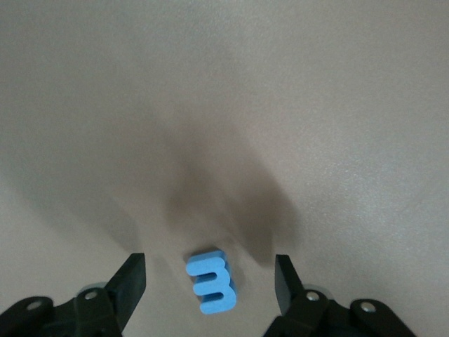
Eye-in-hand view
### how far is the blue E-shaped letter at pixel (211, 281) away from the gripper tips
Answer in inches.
0.2

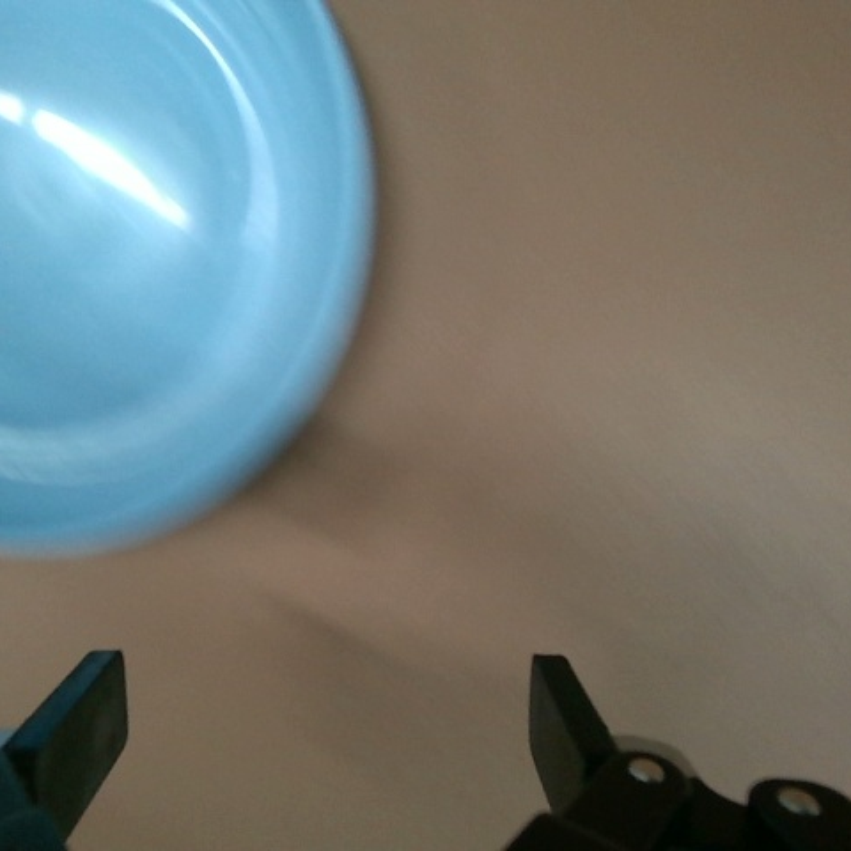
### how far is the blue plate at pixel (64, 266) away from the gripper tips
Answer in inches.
5.7

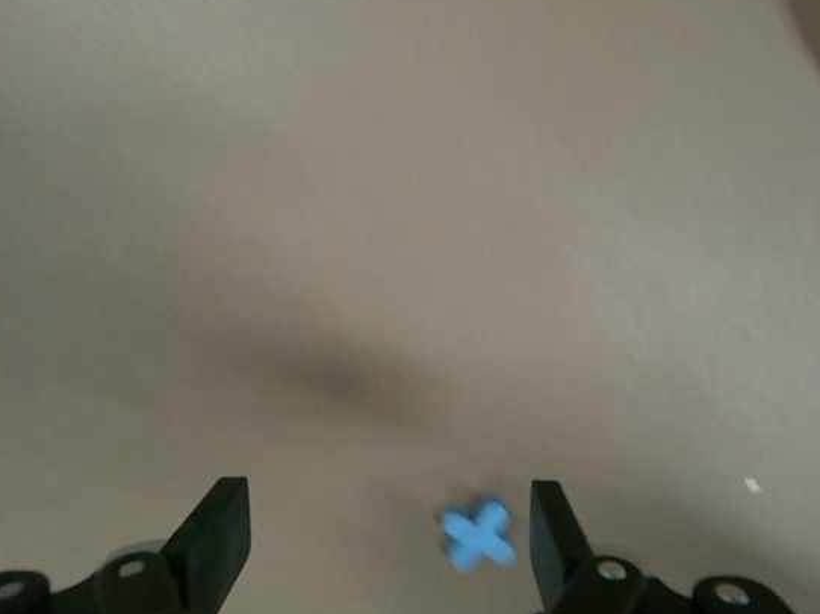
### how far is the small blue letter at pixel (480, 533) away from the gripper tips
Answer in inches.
2.7

